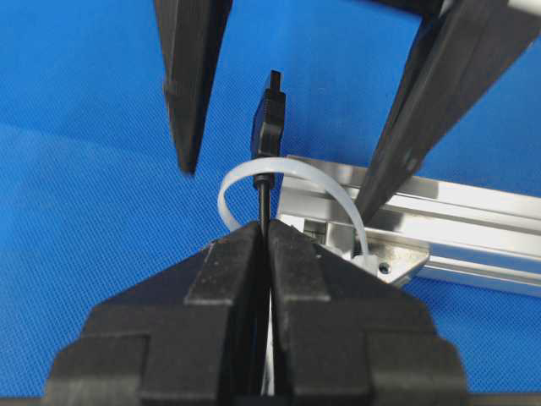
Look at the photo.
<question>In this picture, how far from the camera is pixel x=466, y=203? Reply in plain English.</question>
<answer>I'd say 20.5 centimetres.</answer>
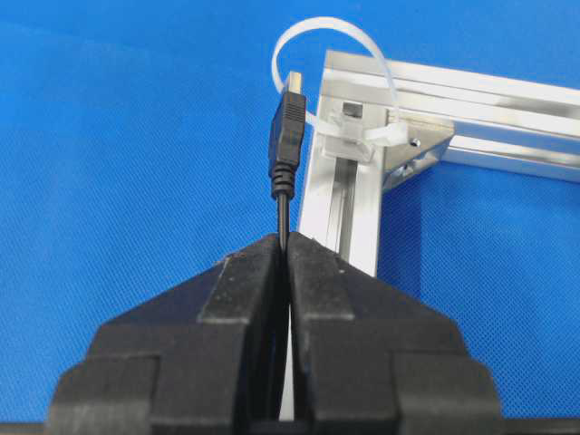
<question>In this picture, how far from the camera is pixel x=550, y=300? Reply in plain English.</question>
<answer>I'd say 23.2 centimetres.</answer>
